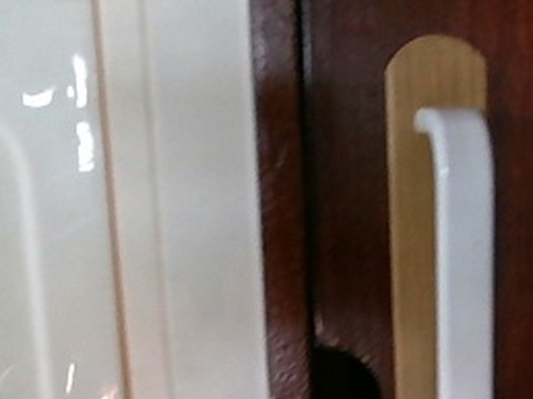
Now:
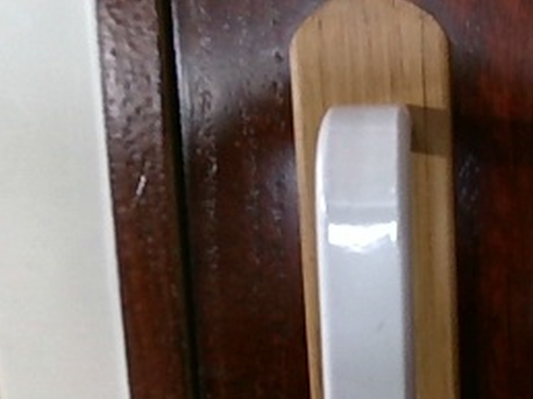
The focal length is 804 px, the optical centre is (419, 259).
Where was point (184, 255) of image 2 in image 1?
[304, 207]
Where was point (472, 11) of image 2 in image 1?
[500, 48]
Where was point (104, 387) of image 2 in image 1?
[240, 303]
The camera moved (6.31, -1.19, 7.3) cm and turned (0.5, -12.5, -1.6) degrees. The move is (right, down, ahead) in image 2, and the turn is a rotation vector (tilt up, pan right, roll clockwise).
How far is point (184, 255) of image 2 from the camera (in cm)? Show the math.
Match in image 1: (304, 207)
Lens distortion: small
With the camera's turn undone = (304, 207) rotated by (-0.5, 12.5, 1.6) degrees = (482, 214)
Parallax in x = 482 - 184 = 298 px
Pixels from centre = 482 - 419 = 63 px
Depth = (focal length · move right - pixels from centre · move ahead) / parallax = (804 · 6.31 - 63 · 7.3) / 298 = (5073.24 - 459.9) / 298 = 4613.34 / 298 = 15.5 cm
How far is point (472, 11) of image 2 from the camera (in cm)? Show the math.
Match in image 1: (500, 48)
Lens distortion: small
With the camera's turn undone = (500, 48) rotated by (-0.5, 12.5, 1.6) degrees = (690, 50)
Parallax in x = 690 - 472 = 218 px
Pixels from centre = 690 - 419 = 271 px
Depth = (focal length · move right - pixels from centre · move ahead) / parallax = (804 · 6.31 - 271 · 7.3) / 218 = (5073.24 - 1978.3) / 218 = 3094.94 / 218 = 14.2 cm
